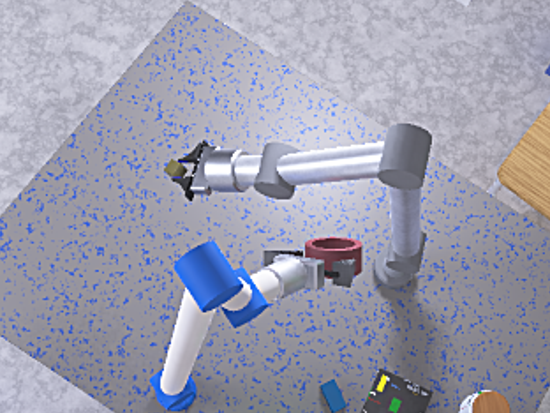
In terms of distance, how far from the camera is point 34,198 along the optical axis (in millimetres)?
1691

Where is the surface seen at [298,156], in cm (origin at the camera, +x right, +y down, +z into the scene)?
(4.0, -8.2, 126.2)

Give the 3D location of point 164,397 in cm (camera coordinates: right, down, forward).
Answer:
(-20.4, 35.7, 143.6)

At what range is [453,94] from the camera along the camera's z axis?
279.6cm

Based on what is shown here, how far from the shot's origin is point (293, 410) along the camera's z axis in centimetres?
155.1

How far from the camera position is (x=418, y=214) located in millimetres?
1294

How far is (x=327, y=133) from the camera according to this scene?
1763 millimetres

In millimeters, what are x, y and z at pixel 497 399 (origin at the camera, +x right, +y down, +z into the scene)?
(444, 385, 1468)

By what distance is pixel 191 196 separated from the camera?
1384 millimetres

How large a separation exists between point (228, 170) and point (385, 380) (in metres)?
0.574

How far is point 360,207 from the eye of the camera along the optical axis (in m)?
1.705

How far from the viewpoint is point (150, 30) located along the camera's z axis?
284.0cm

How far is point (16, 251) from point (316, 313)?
0.633 meters

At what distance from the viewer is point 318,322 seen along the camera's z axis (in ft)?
5.296
